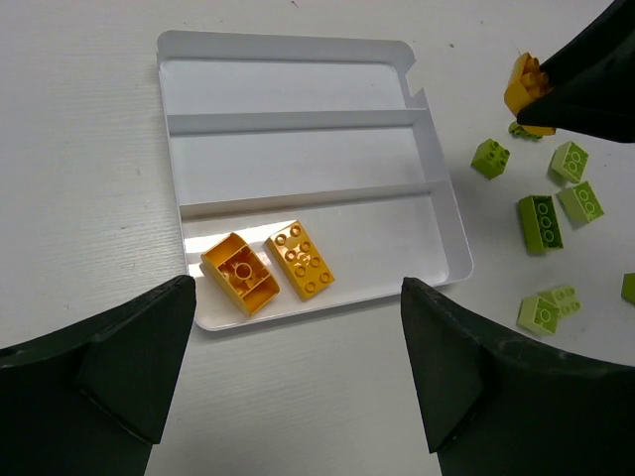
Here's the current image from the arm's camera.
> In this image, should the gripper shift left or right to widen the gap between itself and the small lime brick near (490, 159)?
left
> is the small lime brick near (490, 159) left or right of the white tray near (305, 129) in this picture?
right
